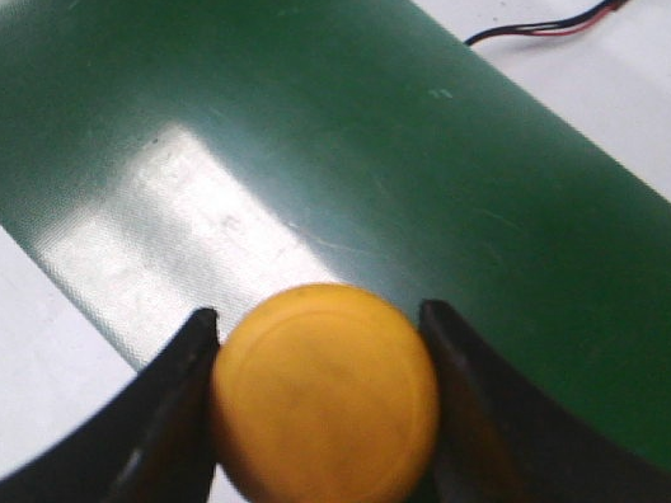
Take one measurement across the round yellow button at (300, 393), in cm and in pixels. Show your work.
Real size: about 3.5 cm
Edges: (212, 393), (436, 393)
Apparent size = 436 - 212 = 224 px
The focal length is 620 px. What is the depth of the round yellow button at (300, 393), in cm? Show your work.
Depth = focal length * real size / apparent size = 620 * 3.5 / 224 = 9.7 cm
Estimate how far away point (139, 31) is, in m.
0.219
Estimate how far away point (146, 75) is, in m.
0.214
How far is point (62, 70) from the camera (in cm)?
21.7
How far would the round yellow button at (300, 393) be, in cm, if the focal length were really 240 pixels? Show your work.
Depth = focal length * real size / apparent size = 240 * 3.5 / 224 = 3.8 cm
